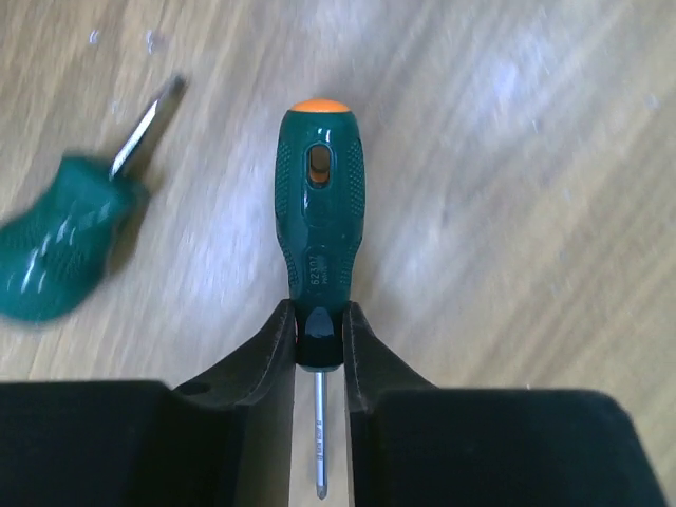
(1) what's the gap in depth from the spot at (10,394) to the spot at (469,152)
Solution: 0.111 m
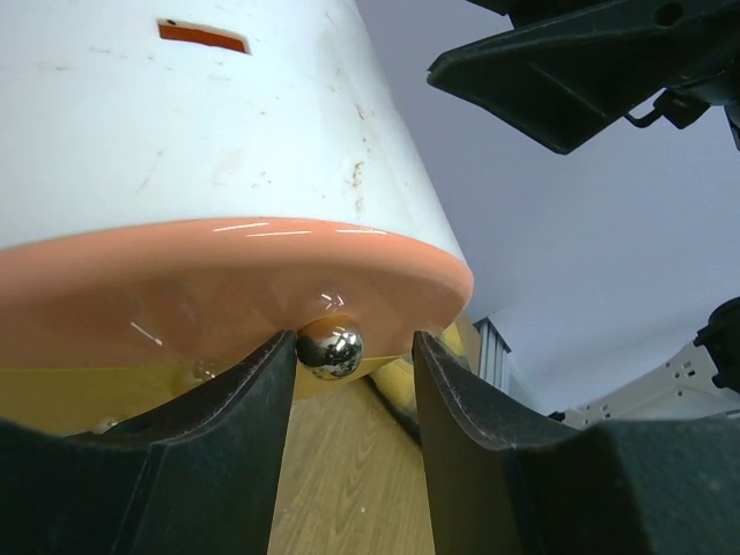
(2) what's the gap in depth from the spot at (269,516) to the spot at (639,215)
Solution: 0.583 m
